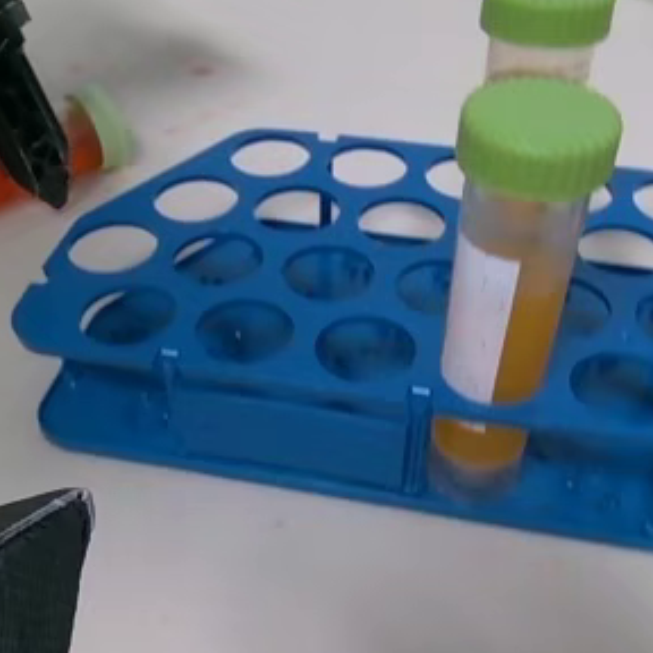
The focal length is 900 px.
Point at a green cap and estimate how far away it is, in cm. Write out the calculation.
Position in the image: (536, 137)
Edge pixels: (459, 128), (616, 150)
Size in pixels = sqrt((616 - 459)**2 + (150 - 128)**2) = 159 px
Real size ~ 3.2 cm
Depth = focal length * real size / size in pixels = 900 * 3.2 / 159 = 18.1 cm
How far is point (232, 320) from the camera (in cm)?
26.4
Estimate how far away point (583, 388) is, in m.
0.243
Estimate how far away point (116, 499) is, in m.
0.272
